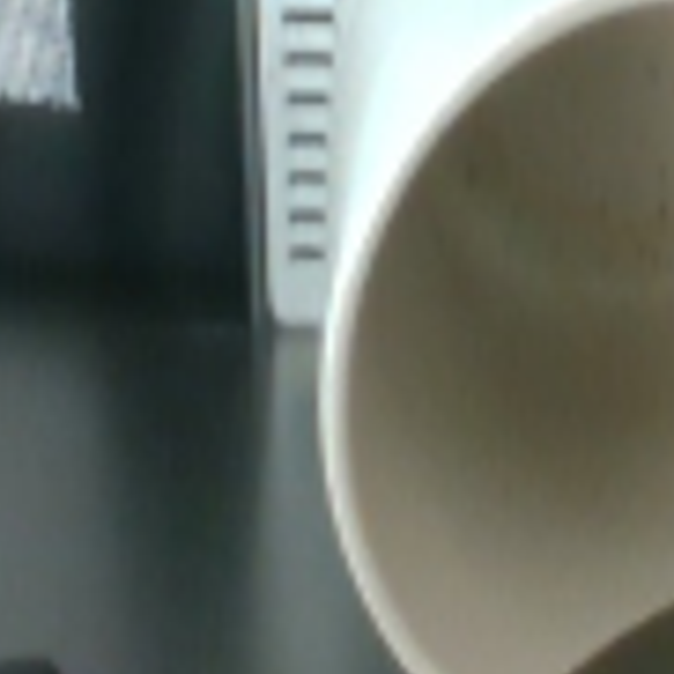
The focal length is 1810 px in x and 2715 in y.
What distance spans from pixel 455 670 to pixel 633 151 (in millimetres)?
88

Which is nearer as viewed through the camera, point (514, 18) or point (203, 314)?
point (514, 18)

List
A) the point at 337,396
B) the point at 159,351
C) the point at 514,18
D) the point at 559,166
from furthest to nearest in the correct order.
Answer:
the point at 159,351, the point at 559,166, the point at 337,396, the point at 514,18

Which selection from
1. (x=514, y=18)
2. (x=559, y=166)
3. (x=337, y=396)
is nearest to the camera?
(x=514, y=18)

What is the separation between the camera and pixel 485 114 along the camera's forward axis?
0.321 meters

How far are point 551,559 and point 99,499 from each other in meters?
0.086

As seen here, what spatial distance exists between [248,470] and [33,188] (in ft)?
0.220

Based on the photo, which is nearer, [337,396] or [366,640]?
[337,396]

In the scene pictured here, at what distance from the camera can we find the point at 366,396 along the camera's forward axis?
0.258 meters

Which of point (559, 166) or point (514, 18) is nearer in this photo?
point (514, 18)

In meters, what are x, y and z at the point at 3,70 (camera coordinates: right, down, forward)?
(-0.064, -0.034, 0.358)

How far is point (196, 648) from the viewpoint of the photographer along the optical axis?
30.4cm

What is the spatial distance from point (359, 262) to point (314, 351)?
11.6cm

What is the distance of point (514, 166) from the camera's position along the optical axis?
324mm

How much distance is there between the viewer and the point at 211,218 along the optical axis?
0.362 metres

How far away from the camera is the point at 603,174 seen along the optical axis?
0.324 meters

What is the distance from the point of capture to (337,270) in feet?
0.779

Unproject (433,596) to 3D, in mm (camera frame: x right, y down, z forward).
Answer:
(14, 25, 267)

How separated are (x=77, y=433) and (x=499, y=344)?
81 millimetres

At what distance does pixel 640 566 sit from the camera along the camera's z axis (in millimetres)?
287

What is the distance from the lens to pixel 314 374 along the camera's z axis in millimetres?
345

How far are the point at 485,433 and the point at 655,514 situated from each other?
1.15 inches

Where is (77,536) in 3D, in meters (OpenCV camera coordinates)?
(-0.045, 0.023, 0.322)
